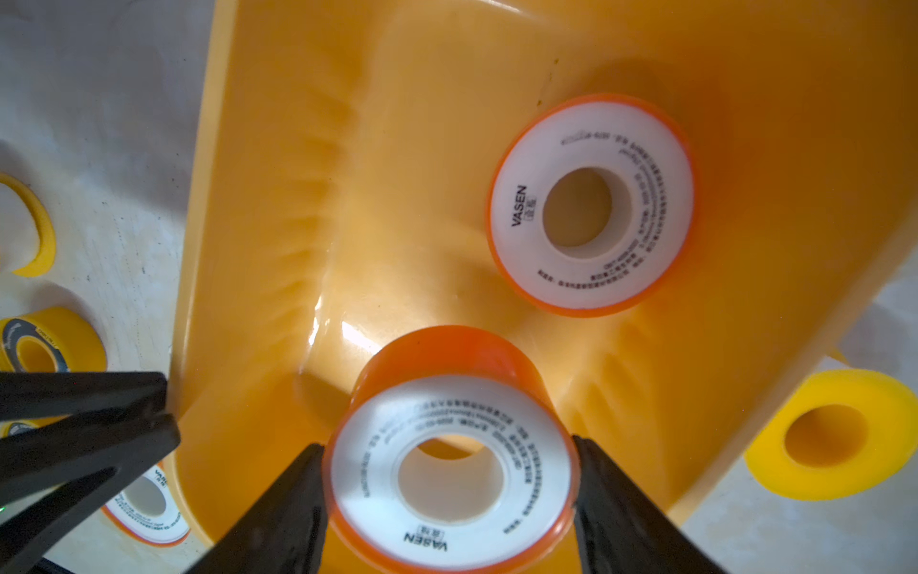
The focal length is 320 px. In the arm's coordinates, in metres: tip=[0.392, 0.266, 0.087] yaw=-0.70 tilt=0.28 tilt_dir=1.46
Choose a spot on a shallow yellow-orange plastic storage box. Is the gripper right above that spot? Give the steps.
Shallow yellow-orange plastic storage box: pixel (368, 104)
Going straight down, the gripper lands at: (474, 352)
Error right in the picture ≈ -0.046 m
Error up in the picture ≈ 0.106 m
Picture right, in the arm's axes = (cos(yaw), sin(yaw)) = (cos(-0.70), sin(-0.70)) = (0.765, -0.644)
Picture up, in the arm's axes = (-sin(yaw), cos(yaw)) = (0.644, 0.765)
Move = error right × picture right + error up × picture up = -0.046 × (0.765, -0.644) + 0.106 × (0.644, 0.765) = (0.033, 0.111) m
New position = tip + move = (0.392, 0.266) + (0.033, 0.111) = (0.425, 0.377) m
Distance to move = √(0.033² + 0.111²) = 0.116 m
Lined up (within 0.02 m)? 0.116 ≥ 0.02, so no
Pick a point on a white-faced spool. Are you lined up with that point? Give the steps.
White-faced spool: pixel (607, 136)
Going straight down, the gripper lands at: (474, 352)
Error right in the picture ≈ 0.047 m
Error up in the picture ≈ 0.090 m
Picture right, in the arm's axes = (cos(yaw), sin(yaw)) = (cos(-0.70), sin(-0.70)) = (0.765, -0.644)
Picture up, in the arm's axes = (-sin(yaw), cos(yaw)) = (0.644, 0.765)
Move = error right × picture right + error up × picture up = 0.047 × (0.765, -0.644) + 0.090 × (0.644, 0.765) = (0.094, 0.039) m
New position = tip + move = (0.392, 0.266) + (0.094, 0.039) = (0.486, 0.305) m
Distance to move = √(0.094² + 0.039²) = 0.102 m
Lined up (within 0.02 m)? 0.102 ≥ 0.02, so no
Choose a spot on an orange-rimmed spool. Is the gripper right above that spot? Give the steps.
Orange-rimmed spool: pixel (447, 381)
Going straight down, the gripper lands at: (474, 352)
Error right in the picture ≈ -0.001 m
Error up in the picture ≈ 0.025 m, after correcting for the viewing angle (in raw pixels, the point is below the landing spot)
Picture right, in the arm's axes = (cos(yaw), sin(yaw)) = (cos(-0.70), sin(-0.70)) = (0.765, -0.644)
Picture up, in the arm's axes = (-sin(yaw), cos(yaw)) = (0.644, 0.765)
Move = error right × picture right + error up × picture up = -0.001 × (0.765, -0.644) + 0.025 × (0.644, 0.765) = (0.015, 0.020) m
New position = tip + move = (0.392, 0.266) + (0.015, 0.020) = (0.407, 0.286) m
Distance to move = √(0.015² + 0.020²) = 0.025 m
Lined up (within 0.02 m)? 0.025 ≥ 0.02, so no
